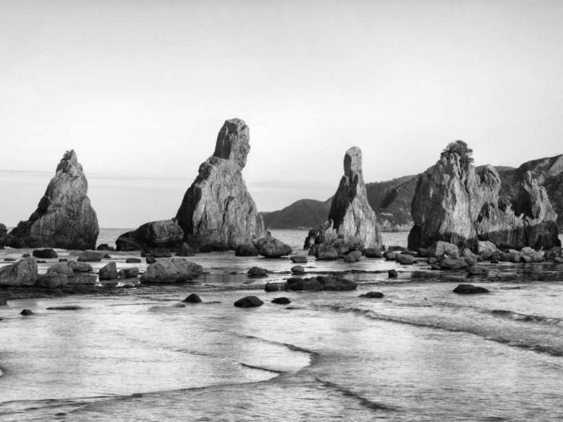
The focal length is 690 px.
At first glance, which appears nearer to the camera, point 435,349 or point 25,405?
point 25,405

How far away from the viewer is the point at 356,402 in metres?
13.9

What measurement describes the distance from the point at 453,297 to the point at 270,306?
11681 millimetres

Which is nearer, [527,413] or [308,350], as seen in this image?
[527,413]

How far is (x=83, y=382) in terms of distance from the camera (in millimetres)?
15189

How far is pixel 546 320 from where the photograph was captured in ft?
92.4

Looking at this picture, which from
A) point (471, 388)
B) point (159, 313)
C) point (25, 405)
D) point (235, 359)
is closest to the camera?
point (25, 405)

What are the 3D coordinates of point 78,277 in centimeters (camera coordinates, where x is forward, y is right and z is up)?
(4469, -1320, -432)

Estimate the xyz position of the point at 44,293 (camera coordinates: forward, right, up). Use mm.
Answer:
(36233, -12535, -4352)

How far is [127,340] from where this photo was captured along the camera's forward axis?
21.8 m

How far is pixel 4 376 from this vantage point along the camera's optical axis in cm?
1589

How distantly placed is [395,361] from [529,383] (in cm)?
381

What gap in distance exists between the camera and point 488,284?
48741mm

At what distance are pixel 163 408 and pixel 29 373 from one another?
494cm

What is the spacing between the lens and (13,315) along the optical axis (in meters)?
27.3

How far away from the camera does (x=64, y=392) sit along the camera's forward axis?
14.2m

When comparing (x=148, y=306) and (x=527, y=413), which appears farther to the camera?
(x=148, y=306)

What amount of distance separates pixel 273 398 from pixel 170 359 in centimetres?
554

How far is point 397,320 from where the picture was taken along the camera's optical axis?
2804cm

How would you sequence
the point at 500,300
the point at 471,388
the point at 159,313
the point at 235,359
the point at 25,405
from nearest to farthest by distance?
the point at 25,405 → the point at 471,388 → the point at 235,359 → the point at 159,313 → the point at 500,300

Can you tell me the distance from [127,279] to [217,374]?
3233cm

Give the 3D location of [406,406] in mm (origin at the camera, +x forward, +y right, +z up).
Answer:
(13496, 2440, -3819)

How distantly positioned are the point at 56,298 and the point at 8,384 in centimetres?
2048
